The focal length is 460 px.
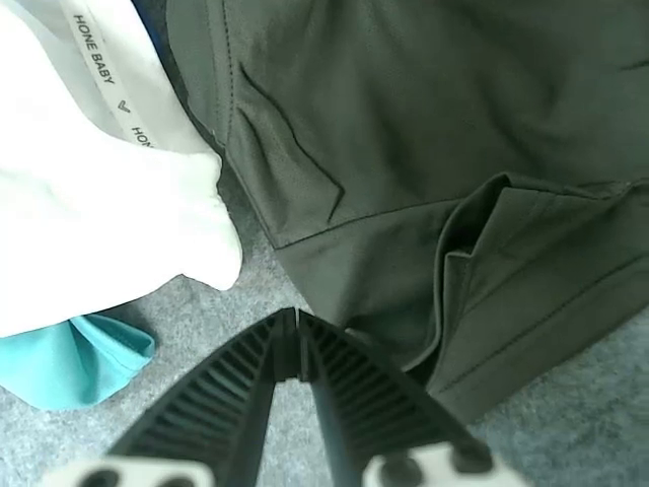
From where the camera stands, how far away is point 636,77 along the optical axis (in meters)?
0.181

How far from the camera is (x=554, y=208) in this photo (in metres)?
0.179

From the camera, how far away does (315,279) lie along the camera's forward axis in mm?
211

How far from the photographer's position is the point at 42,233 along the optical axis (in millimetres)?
178

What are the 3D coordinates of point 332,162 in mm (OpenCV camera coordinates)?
(4, -35, 199)

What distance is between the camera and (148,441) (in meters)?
0.083

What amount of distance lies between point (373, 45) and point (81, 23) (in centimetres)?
11.7

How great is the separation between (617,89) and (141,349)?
0.235 m

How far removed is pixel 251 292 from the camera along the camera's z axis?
0.714 feet

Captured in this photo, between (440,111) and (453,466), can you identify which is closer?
(453,466)

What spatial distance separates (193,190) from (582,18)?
16.9cm

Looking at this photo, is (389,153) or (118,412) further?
(118,412)

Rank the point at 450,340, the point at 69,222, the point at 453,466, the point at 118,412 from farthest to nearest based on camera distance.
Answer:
the point at 118,412, the point at 450,340, the point at 69,222, the point at 453,466

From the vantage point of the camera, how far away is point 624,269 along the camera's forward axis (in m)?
0.188

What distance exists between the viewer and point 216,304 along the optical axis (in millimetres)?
221

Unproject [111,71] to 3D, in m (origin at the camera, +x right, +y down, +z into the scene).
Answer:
(-0.087, -0.071, 0.188)

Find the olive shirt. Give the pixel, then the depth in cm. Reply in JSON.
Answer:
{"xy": [406, 123], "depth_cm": 19.4}

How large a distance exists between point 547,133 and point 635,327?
89 mm
